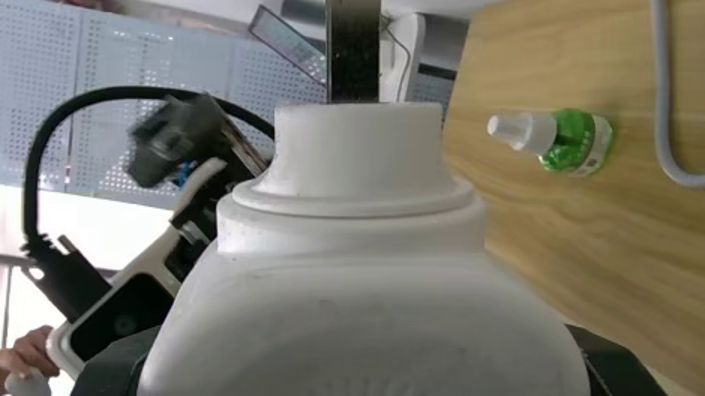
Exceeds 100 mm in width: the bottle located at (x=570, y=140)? no
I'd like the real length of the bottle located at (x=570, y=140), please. 89 mm
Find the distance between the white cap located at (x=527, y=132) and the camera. 422 mm
